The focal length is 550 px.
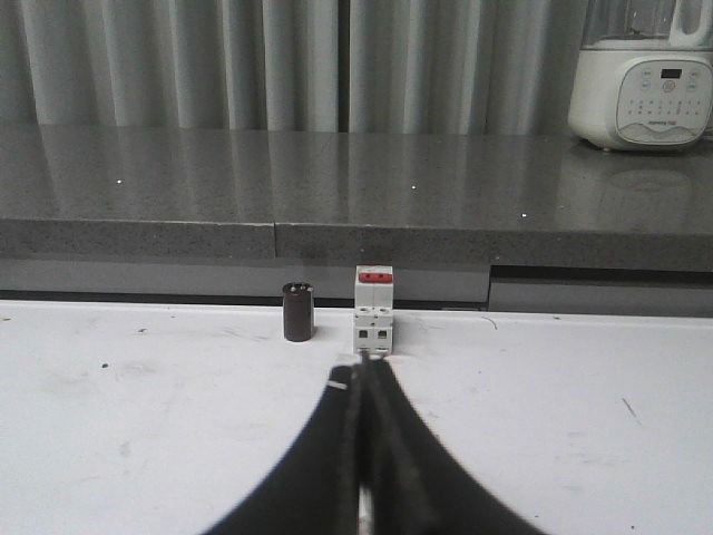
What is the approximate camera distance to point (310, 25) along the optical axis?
109.4 cm

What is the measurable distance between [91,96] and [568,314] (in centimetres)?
108.2

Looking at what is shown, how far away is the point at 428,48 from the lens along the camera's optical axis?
1094 mm

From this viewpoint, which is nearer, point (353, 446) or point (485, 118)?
point (353, 446)

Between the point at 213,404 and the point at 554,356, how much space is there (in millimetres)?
305

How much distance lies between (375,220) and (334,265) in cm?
6.5

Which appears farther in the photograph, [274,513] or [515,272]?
[515,272]

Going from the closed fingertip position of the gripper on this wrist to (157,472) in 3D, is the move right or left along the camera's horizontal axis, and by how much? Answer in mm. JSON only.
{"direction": "left", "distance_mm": 133}

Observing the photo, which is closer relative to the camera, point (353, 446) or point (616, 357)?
point (353, 446)

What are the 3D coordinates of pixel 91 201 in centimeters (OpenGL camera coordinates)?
(-29.8, 6.1, -63.0)

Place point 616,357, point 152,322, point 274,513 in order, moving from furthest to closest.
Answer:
1. point 152,322
2. point 616,357
3. point 274,513

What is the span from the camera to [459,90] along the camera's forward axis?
1.132 m

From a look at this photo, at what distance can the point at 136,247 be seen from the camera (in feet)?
1.881

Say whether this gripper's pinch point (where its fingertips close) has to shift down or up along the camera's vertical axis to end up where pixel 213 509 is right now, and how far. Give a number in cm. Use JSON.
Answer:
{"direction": "down", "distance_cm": 12.5}

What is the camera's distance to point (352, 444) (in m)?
0.082

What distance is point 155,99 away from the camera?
118.6 cm

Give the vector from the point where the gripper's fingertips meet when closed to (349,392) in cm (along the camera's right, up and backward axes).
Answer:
(-0.4, 0.7, 1.9)

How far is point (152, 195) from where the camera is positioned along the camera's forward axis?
659 millimetres

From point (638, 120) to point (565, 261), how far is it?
0.474 metres

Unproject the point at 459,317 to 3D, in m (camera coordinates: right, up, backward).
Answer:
(0.112, -0.066, -0.577)

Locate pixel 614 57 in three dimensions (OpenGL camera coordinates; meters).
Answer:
(0.430, 0.324, -0.910)

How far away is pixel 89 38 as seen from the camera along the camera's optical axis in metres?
1.147

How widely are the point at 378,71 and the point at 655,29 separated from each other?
0.517m

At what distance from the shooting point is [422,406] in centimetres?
43.6

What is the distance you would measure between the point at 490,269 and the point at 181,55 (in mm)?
830

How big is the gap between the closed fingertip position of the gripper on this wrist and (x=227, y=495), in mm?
276

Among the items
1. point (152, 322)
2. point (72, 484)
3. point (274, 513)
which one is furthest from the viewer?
point (152, 322)
